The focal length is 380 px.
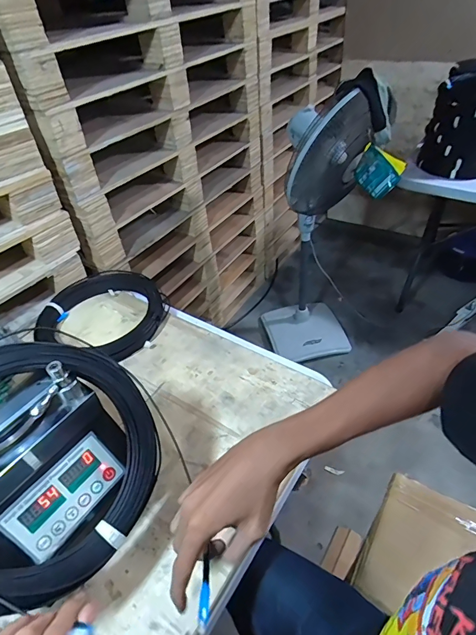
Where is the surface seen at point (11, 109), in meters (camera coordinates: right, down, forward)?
(-0.518, -0.476, 0.881)

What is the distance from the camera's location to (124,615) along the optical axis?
0.545 meters

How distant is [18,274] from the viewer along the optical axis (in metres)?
1.032

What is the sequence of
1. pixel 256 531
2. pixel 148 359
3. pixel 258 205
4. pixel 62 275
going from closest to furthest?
1. pixel 256 531
2. pixel 148 359
3. pixel 62 275
4. pixel 258 205

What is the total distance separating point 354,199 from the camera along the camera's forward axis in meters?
2.218

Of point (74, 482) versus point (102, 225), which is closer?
point (74, 482)

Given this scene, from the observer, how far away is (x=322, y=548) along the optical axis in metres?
1.229

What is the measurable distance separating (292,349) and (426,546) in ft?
3.797

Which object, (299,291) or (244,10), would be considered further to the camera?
(299,291)

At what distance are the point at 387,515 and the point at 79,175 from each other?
1093 millimetres

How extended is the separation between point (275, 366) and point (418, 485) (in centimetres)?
36.7

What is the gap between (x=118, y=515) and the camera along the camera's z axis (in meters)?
0.529

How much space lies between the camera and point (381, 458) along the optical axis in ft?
4.414

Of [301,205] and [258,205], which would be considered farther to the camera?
[258,205]

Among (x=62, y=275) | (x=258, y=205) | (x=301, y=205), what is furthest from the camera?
(x=258, y=205)

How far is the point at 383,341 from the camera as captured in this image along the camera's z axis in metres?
1.757

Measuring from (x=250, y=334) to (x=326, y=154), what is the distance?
3.212ft

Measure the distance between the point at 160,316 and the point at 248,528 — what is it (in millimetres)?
655

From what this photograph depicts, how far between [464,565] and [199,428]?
1.787 feet

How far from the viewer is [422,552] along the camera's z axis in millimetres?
666

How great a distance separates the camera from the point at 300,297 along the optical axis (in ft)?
6.575

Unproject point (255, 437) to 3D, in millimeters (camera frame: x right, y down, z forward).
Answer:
(17, 120, 386)

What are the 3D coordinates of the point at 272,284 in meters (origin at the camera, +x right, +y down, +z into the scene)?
(0.199, -0.187, 2.188)
